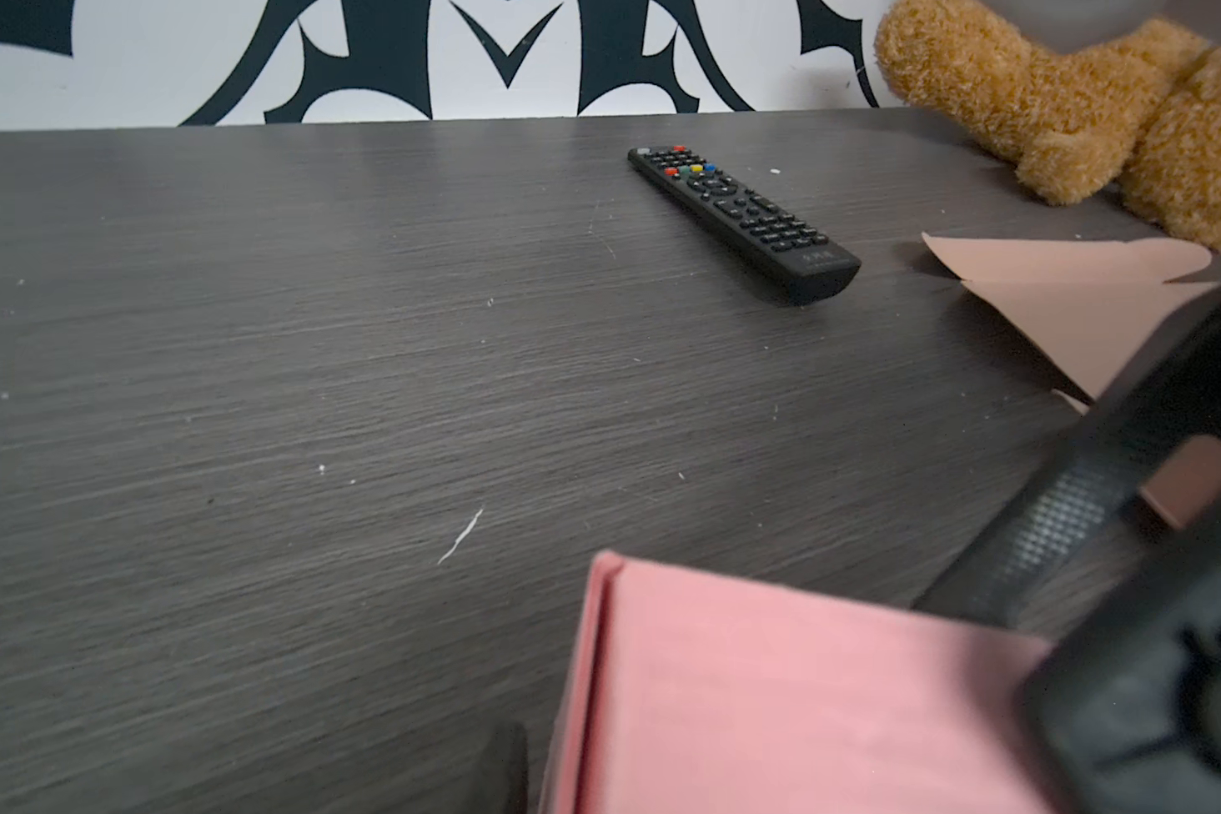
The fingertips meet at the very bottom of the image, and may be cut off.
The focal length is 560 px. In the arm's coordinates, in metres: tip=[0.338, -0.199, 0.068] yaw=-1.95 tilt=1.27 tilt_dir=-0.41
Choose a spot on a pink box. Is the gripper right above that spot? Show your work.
Pink box: at (791, 798)
Going straight down, the gripper lands at: (564, 759)
Gap right in the image ≈ 0.017 m
Gap up in the image ≈ -0.017 m
Image right, in the arm's axes = (cos(yaw), sin(yaw)) = (cos(-1.95), sin(-1.95)) = (-0.370, -0.929)
Image up, in the arm's axes = (-sin(yaw), cos(yaw)) = (0.929, -0.370)
Move = gap right * image right + gap up * image up = 0.017 * (-0.370, -0.929) + (-0.017) * (0.929, -0.370) = (-0.022, -0.010) m
Goal = tip + move = (0.338, -0.199) + (-0.022, -0.010) = (0.316, -0.209) m
Distance to move = sqrt((-0.022)^2 + (-0.010)^2) = 0.024 m
Lined up (within 0.02 m)? 0.024 >= 0.02, so no
